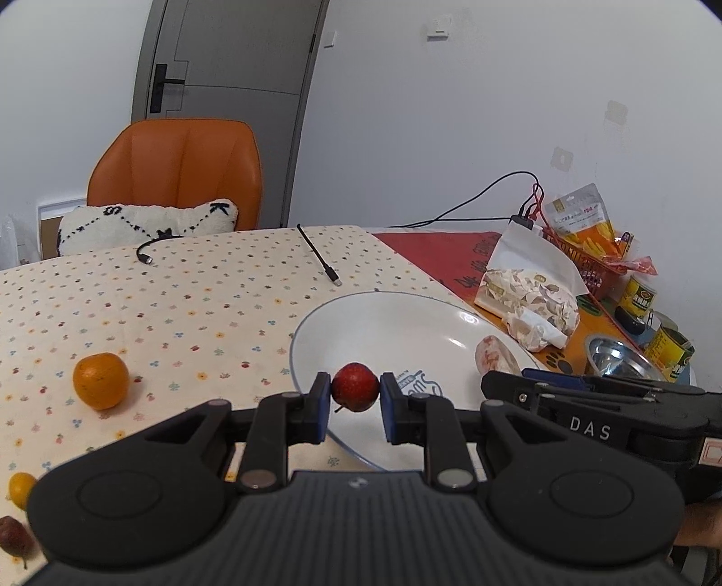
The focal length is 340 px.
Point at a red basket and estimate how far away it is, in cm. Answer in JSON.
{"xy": [582, 261], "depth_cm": 58.2}
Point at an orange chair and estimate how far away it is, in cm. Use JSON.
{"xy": [180, 171], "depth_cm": 73.7}
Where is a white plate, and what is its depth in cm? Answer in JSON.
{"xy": [397, 325], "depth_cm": 31.2}
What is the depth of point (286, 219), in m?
1.877
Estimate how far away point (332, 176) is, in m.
1.460
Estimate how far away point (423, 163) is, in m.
1.040
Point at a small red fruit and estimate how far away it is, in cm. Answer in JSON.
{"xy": [356, 386], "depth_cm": 14.6}
